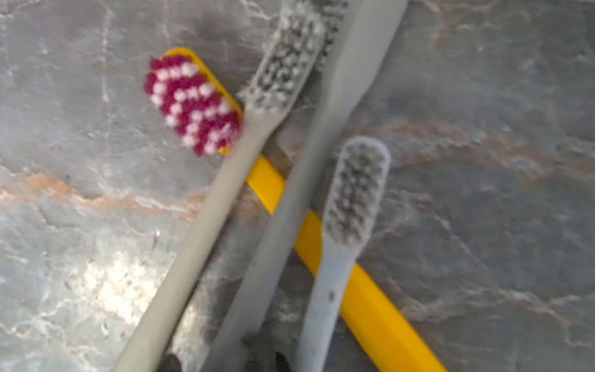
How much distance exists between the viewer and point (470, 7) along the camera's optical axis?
97 mm

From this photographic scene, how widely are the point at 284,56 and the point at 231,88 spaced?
1.5 centimetres

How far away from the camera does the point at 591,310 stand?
10.9cm

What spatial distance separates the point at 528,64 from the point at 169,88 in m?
0.08

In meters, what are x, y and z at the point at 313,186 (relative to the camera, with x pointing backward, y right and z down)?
(-0.100, 0.003, 0.000)

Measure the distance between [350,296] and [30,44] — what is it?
100 mm

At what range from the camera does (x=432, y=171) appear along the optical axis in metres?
0.10

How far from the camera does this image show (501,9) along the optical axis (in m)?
0.10

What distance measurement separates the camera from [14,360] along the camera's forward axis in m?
0.11

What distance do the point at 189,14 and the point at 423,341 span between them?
90 millimetres

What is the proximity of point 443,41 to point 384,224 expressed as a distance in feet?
0.13

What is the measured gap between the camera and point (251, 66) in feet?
0.33

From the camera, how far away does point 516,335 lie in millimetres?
110

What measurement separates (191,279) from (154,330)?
15 mm

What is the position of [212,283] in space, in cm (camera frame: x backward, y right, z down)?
(-10.8, -2.2, 2.3)

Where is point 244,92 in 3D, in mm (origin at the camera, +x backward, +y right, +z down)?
(-99, -13, -21)

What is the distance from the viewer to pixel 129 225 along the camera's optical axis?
0.11 m

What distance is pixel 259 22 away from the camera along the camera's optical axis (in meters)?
0.10
